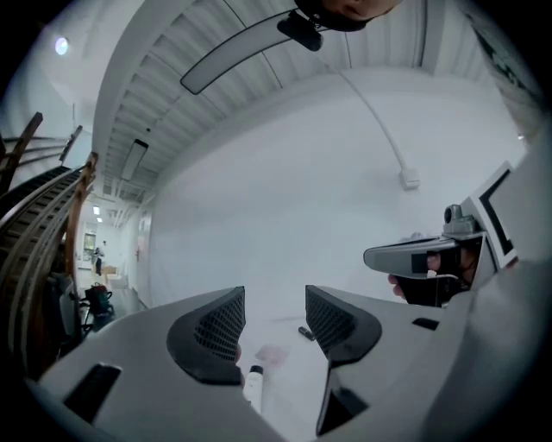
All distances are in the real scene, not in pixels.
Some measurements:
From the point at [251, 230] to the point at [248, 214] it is 10.9 cm.
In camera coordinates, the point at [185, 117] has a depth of 109.3 cm.
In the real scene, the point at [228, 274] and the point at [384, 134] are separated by 127.8 cm, point to point.
